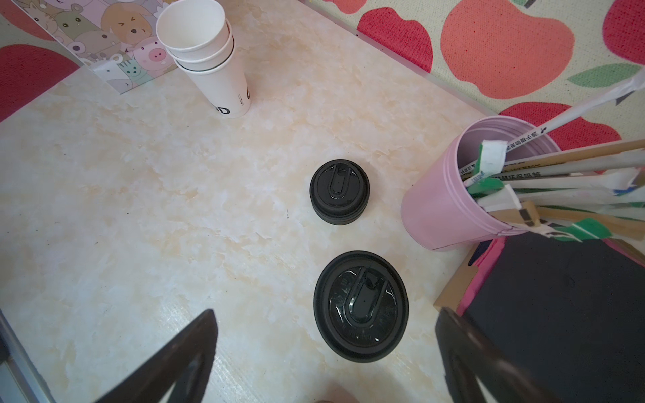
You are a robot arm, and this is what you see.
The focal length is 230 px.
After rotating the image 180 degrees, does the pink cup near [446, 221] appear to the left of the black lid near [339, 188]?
Yes.
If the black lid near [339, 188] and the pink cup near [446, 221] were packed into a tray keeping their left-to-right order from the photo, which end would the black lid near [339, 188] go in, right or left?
Left.
